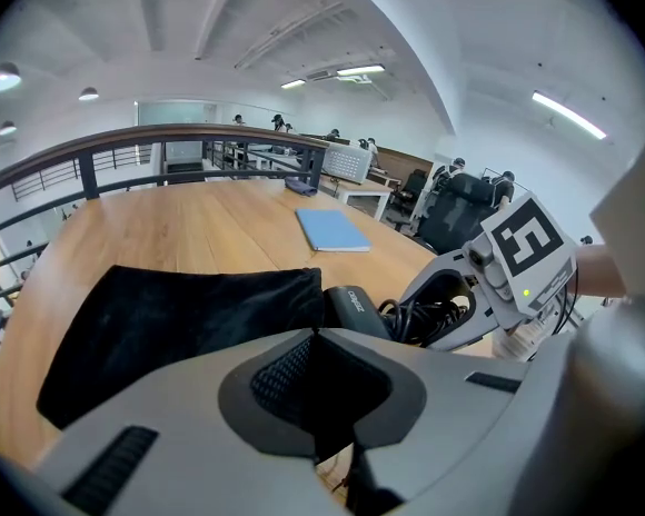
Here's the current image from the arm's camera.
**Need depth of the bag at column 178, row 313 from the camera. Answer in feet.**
Around 0.5 ft.

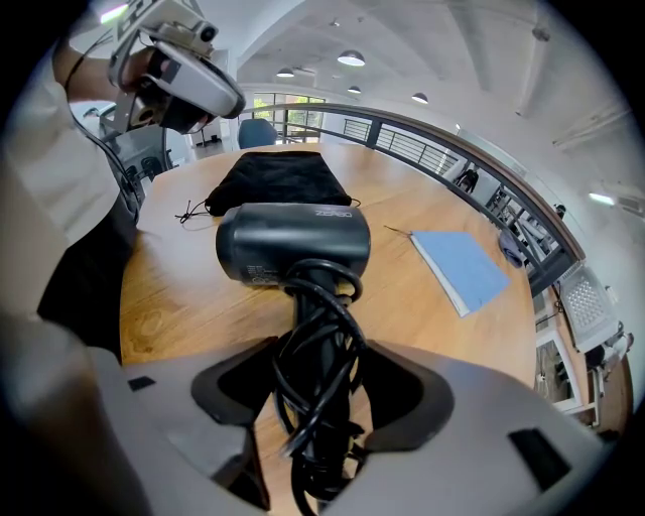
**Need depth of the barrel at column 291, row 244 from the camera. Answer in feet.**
Around 0.4 ft.

